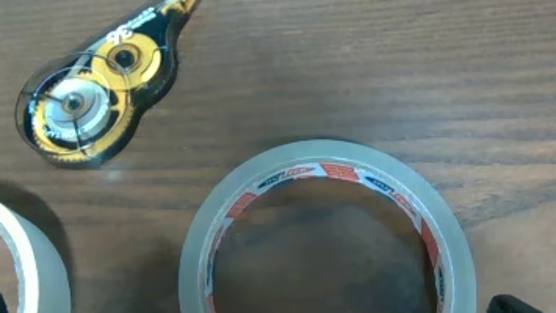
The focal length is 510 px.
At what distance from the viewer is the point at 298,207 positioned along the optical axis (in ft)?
0.613

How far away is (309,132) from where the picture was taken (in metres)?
0.200

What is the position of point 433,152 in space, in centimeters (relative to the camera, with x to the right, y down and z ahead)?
(5.7, -0.2, 19.4)

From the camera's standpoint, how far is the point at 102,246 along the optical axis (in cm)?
18.4

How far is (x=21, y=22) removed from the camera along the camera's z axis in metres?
0.232

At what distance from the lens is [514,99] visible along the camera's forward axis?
201 millimetres

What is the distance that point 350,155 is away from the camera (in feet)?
0.595

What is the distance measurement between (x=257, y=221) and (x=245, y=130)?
38 mm

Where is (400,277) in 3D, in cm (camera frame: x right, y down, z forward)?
(4.0, 4.1, 17.5)

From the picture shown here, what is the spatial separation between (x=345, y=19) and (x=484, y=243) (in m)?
0.107

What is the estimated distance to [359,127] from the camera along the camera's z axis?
199 mm

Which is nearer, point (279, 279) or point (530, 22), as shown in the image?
point (279, 279)

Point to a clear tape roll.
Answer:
(323, 160)

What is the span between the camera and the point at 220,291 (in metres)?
0.176

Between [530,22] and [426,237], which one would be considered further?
[530,22]

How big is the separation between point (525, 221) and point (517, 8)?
94mm

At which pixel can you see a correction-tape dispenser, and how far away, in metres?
(94, 96), 0.199 metres

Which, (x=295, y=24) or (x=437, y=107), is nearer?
(x=437, y=107)

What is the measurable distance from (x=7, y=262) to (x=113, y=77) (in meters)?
0.082
